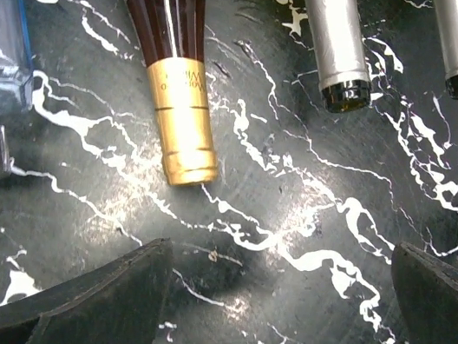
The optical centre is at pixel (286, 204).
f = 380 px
In millimetres, how far is the gold-capped bottle from the fingertips along x, y and z, given camera axes x right, y up, z backward? Positive values mean it lies in that axis's positive direction from the fingertips.
-57, 113, -36
